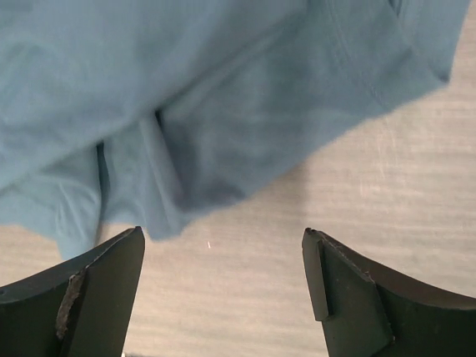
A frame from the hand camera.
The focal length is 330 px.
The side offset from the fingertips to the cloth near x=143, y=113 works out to 4.6 centimetres left.
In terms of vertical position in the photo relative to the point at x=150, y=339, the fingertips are further up.
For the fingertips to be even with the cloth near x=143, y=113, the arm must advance 7.4 centimetres.
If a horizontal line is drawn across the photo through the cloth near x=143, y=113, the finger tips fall below it.
